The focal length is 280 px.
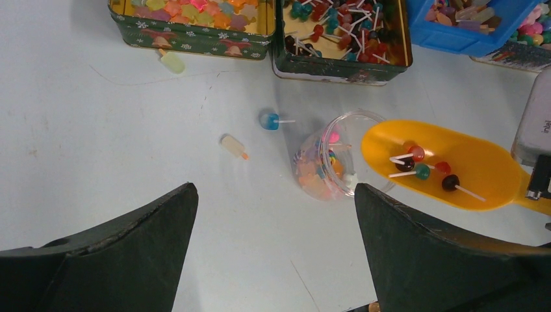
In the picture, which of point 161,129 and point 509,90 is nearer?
point 161,129

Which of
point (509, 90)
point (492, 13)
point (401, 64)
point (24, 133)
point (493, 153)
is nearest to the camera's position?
point (493, 153)

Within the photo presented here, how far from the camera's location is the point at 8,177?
26.8 cm

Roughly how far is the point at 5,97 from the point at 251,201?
0.891 feet

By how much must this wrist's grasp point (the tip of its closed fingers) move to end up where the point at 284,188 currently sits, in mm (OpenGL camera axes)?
(11, -21, -185)

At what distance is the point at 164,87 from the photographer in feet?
1.051

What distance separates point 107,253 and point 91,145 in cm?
26.8

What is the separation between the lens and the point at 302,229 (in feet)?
1.088

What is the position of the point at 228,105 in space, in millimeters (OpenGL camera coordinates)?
(-59, 61, -336)

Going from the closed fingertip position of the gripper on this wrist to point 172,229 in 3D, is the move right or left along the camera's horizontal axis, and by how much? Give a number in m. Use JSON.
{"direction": "left", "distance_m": 0.041}

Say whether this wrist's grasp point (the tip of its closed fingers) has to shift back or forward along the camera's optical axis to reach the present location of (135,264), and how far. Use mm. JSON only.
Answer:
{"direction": "back", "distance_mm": 63}

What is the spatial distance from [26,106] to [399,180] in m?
0.374

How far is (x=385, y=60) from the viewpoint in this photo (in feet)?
1.225

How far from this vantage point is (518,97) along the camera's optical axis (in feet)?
1.517

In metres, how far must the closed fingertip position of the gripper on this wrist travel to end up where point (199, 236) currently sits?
0.186

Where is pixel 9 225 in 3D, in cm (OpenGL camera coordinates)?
(-25.3, -6.5, -26.1)

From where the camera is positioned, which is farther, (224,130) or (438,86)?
(438,86)

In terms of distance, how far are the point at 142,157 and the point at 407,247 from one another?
0.285m

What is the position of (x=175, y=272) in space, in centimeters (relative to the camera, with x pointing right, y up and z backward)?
(-4.3, -4.9, -11.8)

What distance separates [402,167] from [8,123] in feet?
1.258

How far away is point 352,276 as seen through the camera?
337 mm

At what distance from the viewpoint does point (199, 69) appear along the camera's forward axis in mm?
335

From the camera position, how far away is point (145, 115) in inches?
12.19

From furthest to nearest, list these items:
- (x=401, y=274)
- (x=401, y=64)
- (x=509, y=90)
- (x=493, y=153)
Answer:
1. (x=509, y=90)
2. (x=401, y=64)
3. (x=493, y=153)
4. (x=401, y=274)

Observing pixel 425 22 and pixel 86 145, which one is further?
pixel 425 22

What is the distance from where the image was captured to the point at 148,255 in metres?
0.094

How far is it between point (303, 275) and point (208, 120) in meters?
0.211
